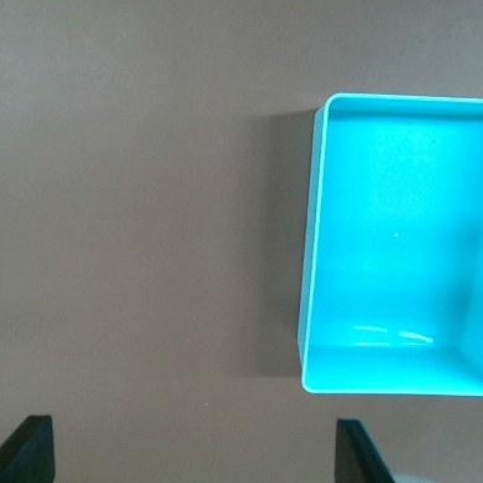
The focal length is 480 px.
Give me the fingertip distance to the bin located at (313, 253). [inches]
The bin located at (313, 253) is 14.3 inches away.

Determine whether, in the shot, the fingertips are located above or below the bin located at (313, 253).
In the shot, the fingertips are below the bin located at (313, 253).

